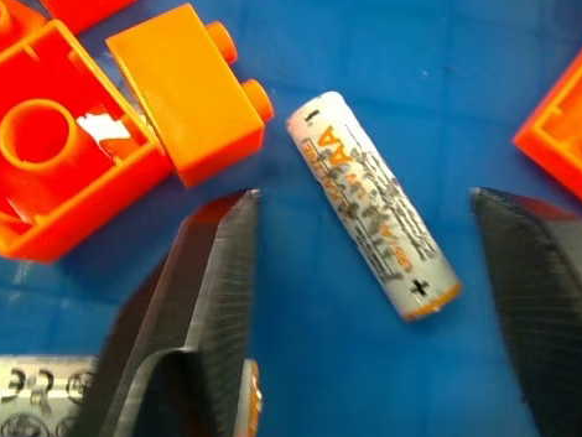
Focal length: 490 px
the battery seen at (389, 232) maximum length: 5.0 centimetres.
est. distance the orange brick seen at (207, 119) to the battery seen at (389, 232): 4.2 centimetres.
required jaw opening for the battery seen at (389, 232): 1.4 centimetres.
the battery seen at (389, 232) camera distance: 9.9 centimetres.
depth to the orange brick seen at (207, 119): 9.4 centimetres.
